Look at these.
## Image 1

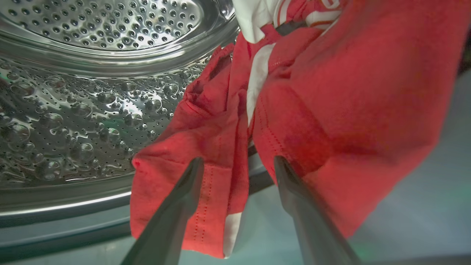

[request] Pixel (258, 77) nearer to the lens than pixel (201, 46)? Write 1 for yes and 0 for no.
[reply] 1
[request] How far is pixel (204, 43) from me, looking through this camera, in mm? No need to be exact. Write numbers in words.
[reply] three hundred nine millimetres
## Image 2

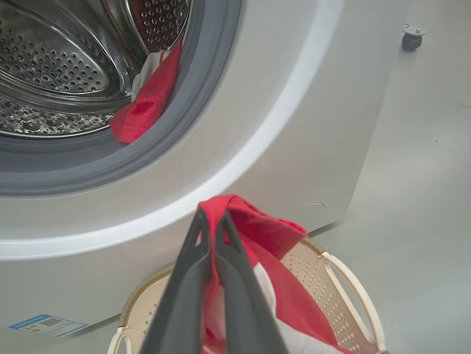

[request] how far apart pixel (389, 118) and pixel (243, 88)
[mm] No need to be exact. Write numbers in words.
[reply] six hundred sixty-three millimetres
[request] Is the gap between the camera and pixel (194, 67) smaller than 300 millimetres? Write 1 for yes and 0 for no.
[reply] 1
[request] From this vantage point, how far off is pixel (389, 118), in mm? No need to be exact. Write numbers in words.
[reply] seven hundred twenty millimetres
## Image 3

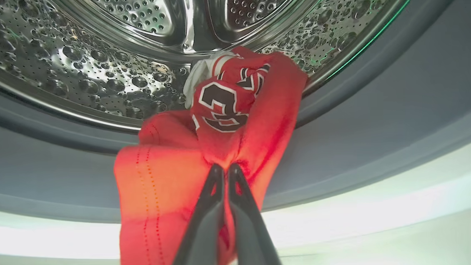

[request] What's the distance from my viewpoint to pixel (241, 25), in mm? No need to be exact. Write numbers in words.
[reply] three hundred ninety-six millimetres
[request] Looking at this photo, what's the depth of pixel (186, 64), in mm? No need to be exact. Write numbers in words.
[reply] four hundred seven millimetres
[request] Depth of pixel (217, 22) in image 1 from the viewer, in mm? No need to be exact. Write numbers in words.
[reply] two hundred ninety millimetres
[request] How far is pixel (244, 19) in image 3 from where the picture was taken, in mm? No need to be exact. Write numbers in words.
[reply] three hundred eighty-eight millimetres
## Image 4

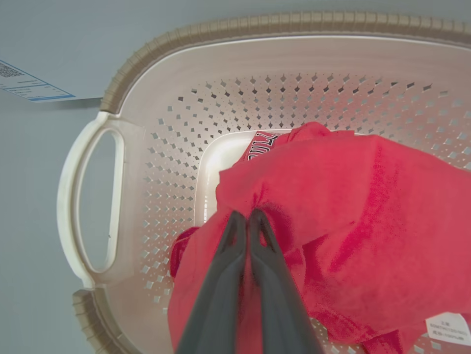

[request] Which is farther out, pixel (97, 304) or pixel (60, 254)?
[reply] pixel (60, 254)
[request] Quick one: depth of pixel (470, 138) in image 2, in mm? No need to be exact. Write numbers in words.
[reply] six hundred sixty-nine millimetres
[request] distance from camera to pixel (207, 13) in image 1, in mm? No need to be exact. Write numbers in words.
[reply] two hundred eighty-four millimetres
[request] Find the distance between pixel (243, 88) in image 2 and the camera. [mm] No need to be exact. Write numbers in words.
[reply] two hundred eighteen millimetres
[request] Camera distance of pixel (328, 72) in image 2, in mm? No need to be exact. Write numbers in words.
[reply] two hundred twenty-seven millimetres
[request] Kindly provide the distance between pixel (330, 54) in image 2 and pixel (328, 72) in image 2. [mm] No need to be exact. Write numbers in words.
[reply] seventeen millimetres
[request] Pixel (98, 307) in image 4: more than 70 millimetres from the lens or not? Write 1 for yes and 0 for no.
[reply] 1
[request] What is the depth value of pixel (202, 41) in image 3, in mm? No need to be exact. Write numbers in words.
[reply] four hundred nine millimetres
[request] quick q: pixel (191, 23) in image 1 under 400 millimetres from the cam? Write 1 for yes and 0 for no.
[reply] 1
